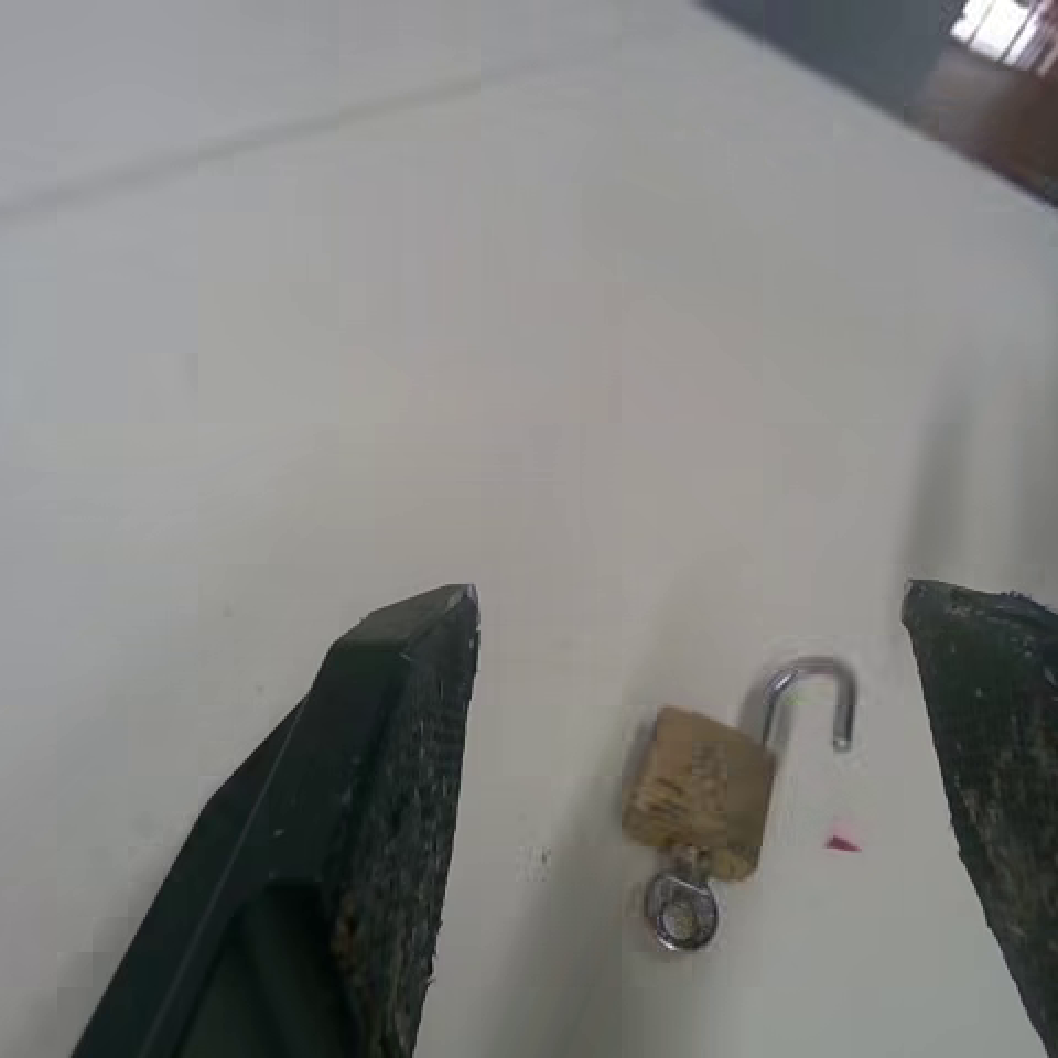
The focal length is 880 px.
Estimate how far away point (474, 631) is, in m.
0.11
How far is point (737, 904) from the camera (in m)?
0.15
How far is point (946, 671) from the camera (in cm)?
9.3
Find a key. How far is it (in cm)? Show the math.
Pixel: (679, 911)
Edge pixels: (681, 851), (681, 951)
Apparent size = 951 - 851 = 100 px
Physical size ≈ 1.6 cm
Distance from the camera = focal length * physical size / apparent size = 880 * 1.6 / 100 = 14.1 cm
